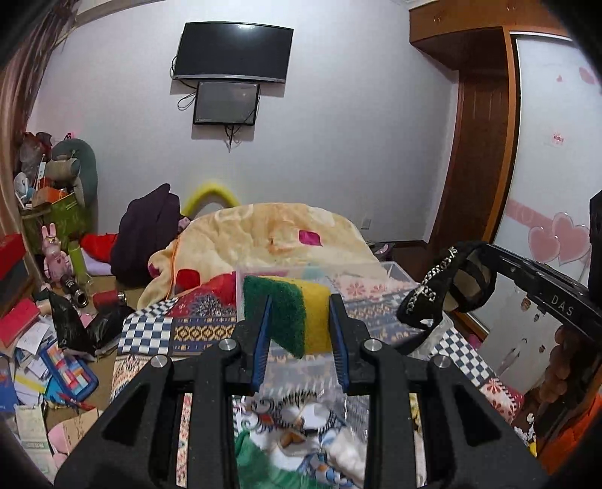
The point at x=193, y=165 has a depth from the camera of one hundred thirty-five centimetres.
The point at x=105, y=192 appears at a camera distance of one hundred seventeen centimetres.
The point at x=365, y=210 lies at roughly one hundred ninety-four centimetres from the camera.
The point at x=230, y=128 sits one hundred thirty-two centimetres from the camera.
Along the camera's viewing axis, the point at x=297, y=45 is one hundred sixteen centimetres out.
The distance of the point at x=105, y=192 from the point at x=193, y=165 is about seventy-one centimetres.
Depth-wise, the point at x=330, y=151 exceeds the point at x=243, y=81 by forty-five centimetres.
